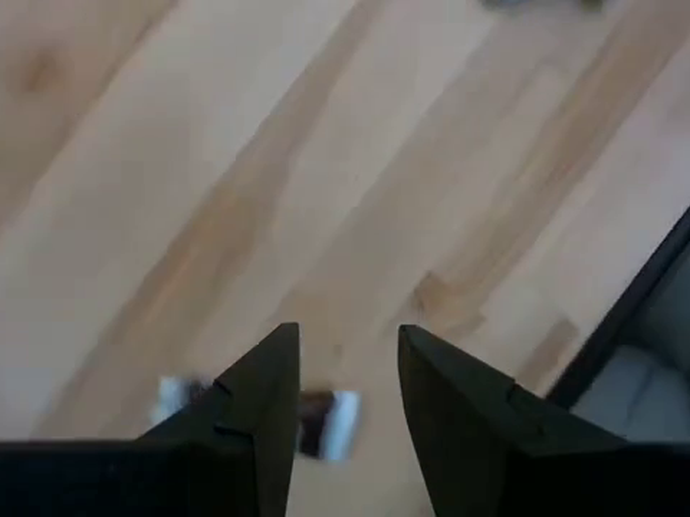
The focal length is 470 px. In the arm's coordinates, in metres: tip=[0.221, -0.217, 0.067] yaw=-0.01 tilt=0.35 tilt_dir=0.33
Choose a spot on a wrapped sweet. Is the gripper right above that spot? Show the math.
Wrapped sweet: pixel (327, 417)
Going straight down, the gripper lands at: (275, 272)
Error right in the picture ≈ 0.018 m
Error up in the picture ≈ -0.060 m
Picture right, in the arm's axes = (cos(yaw), sin(yaw)) = (cos(-0.01), sin(-0.01)) = (1.000, -0.010)
Picture up, in the arm's axes = (-sin(yaw), cos(yaw)) = (0.010, 1.000)
Move = error right * picture right + error up * picture up = 0.018 * (1.000, -0.010) + (-0.060) * (0.010, 1.000) = (0.017, -0.060) m
Target = tip + move = (0.221, -0.217) + (0.017, -0.060) = (0.238, -0.277) m
Distance to move = sqrt(0.017^2 + (-0.060)^2) = 0.062 m
Lined up (within 0.02 m)? 0.062 >= 0.02, so no
